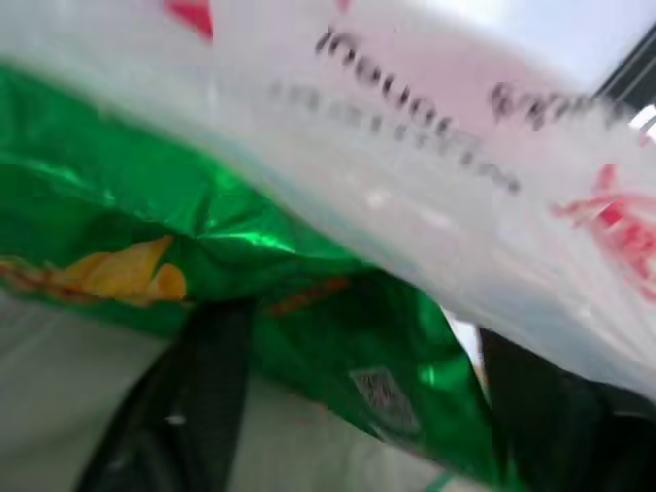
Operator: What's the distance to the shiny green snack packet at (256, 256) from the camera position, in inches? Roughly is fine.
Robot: Somewhere near 3 in.
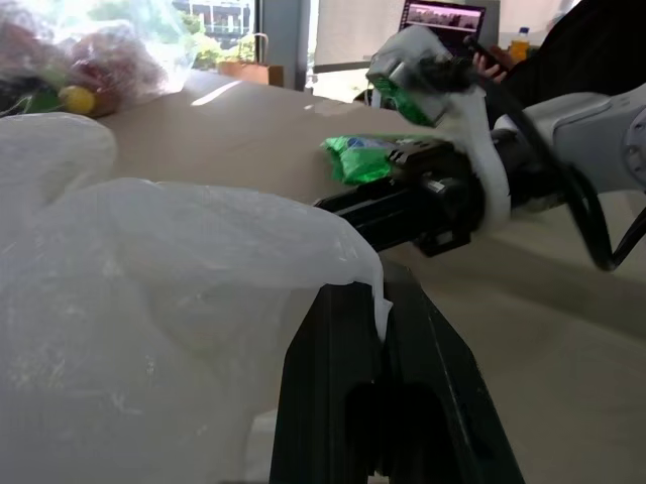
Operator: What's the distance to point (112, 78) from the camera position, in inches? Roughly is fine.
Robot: Somewhere near 18 in.
